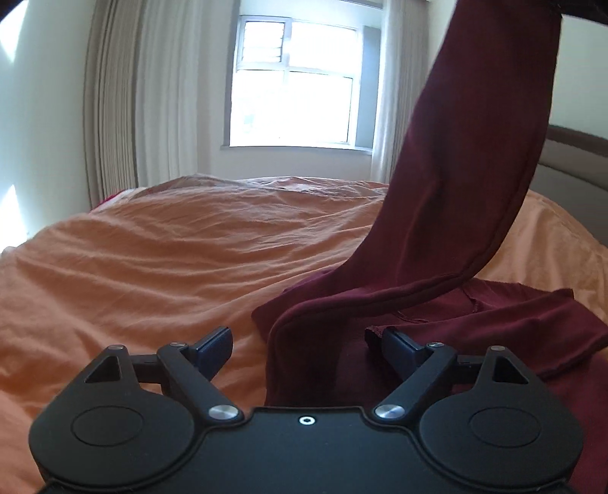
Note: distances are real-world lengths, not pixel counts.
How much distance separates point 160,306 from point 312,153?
8.137ft

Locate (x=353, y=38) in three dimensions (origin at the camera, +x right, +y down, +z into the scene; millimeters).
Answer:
(545, -2712, 2624)

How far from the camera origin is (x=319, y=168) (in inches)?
101.89

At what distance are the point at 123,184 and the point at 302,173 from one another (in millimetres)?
1694

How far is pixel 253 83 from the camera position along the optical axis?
268.4 cm

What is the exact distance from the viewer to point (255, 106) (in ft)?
9.113

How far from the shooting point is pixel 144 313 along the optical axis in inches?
11.11

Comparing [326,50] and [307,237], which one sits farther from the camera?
[326,50]

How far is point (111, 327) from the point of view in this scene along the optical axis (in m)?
0.251

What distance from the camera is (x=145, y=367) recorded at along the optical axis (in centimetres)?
8.4

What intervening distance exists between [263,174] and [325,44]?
1.868 m

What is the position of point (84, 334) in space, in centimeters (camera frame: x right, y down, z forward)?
(-23.0, 7.4, 22.0)

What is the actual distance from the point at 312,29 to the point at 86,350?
143.99 inches

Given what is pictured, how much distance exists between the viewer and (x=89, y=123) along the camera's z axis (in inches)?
69.34

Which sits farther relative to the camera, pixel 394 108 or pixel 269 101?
pixel 269 101

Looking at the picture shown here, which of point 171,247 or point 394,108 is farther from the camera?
point 394,108

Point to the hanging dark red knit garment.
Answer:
(467, 183)

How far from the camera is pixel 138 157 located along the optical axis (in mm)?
2121

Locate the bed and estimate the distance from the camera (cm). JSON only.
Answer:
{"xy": [151, 266], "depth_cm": 36.2}
